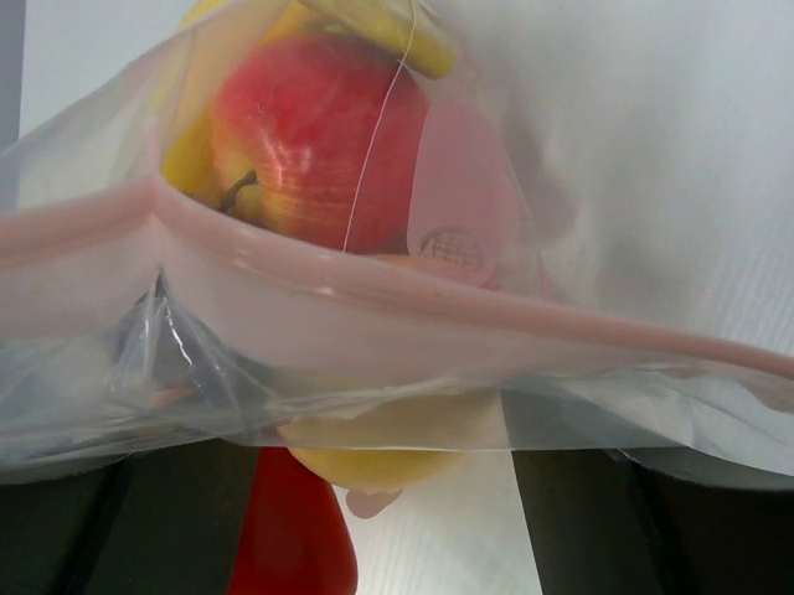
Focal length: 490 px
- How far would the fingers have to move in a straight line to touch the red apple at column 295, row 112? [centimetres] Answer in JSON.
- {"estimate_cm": 7.7}
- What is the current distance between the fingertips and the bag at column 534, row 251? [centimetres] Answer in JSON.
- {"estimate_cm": 7.0}
